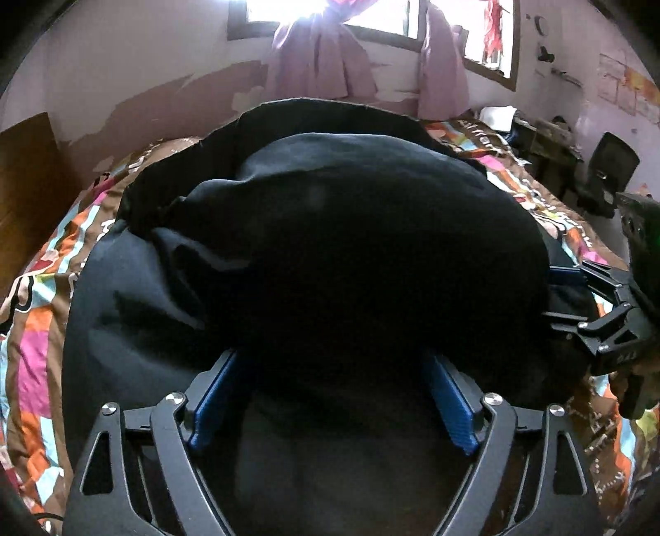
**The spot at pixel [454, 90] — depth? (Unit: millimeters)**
914

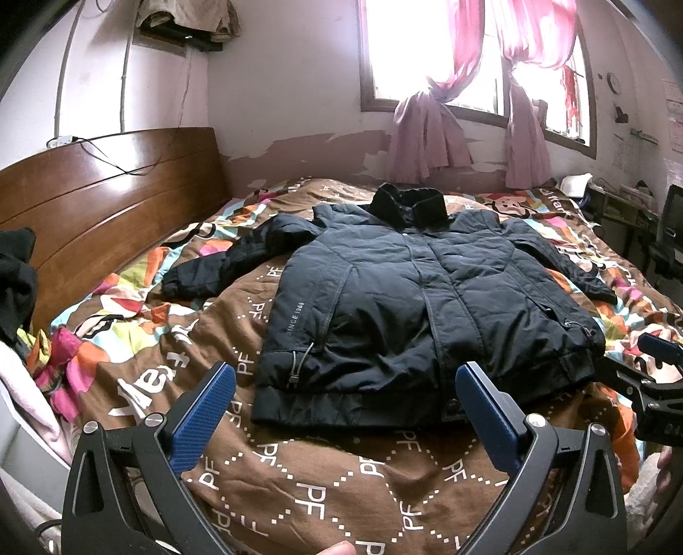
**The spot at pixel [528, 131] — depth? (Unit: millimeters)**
1054

